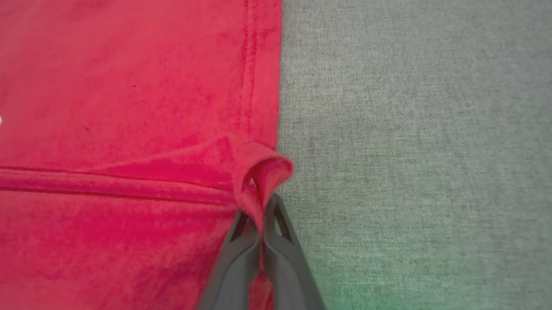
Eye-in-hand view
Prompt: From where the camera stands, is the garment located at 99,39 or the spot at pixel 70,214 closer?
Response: The spot at pixel 70,214.

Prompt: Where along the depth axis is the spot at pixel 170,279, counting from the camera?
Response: 9.5 centimetres.

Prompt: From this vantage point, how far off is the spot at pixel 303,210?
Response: 10.7 centimetres.

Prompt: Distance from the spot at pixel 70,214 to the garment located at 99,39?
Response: 10.0 centimetres.

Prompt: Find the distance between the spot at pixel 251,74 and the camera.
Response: 12.9 centimetres.

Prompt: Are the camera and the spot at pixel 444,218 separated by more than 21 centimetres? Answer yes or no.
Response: No.

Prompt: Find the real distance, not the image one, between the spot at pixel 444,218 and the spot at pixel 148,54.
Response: 15.4 centimetres.

